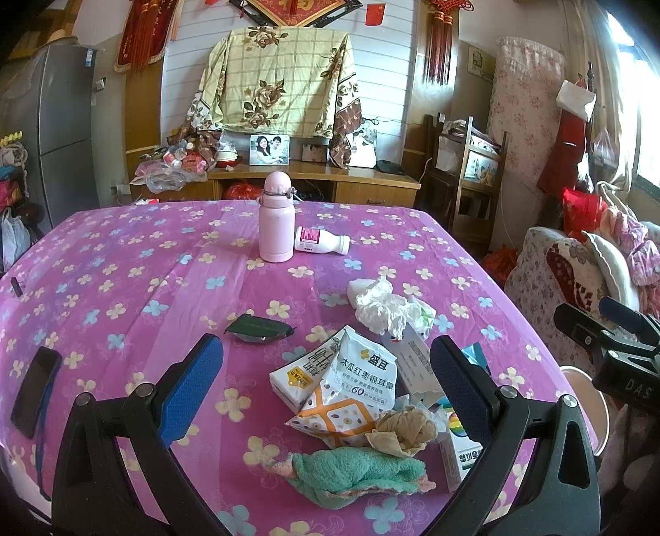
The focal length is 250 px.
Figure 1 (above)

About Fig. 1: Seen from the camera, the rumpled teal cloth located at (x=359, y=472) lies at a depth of 15cm.
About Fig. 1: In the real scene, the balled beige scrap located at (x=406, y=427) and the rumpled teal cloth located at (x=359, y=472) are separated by 6cm, point to point.
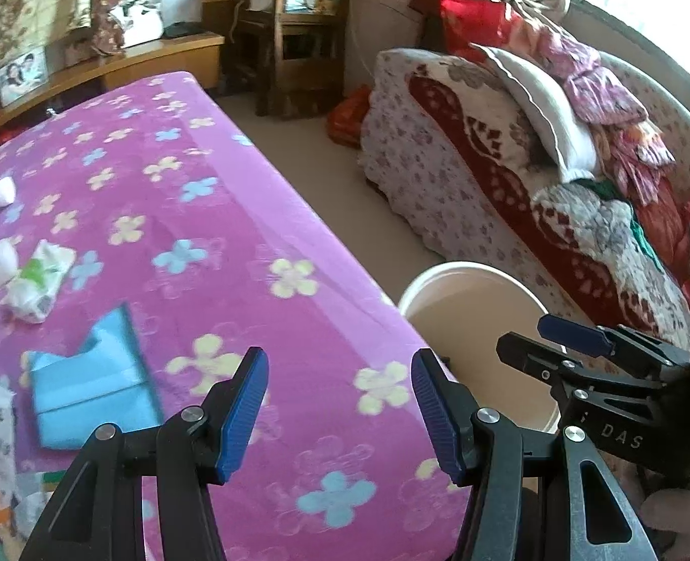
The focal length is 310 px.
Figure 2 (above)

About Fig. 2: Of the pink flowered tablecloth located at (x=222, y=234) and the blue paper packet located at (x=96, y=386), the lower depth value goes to the blue paper packet.
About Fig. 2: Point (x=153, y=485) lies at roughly 13cm from the camera.
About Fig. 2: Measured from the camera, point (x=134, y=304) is 20cm away.
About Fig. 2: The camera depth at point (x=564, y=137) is 49cm.
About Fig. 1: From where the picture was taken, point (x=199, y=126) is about 118cm away.
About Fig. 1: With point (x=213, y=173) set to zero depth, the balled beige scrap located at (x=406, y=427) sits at -108cm.
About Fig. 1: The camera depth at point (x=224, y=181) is 138cm.
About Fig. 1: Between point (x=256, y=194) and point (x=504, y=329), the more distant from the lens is point (x=256, y=194).
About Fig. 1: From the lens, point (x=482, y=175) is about 132cm away.
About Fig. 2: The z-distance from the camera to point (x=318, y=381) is 19cm.
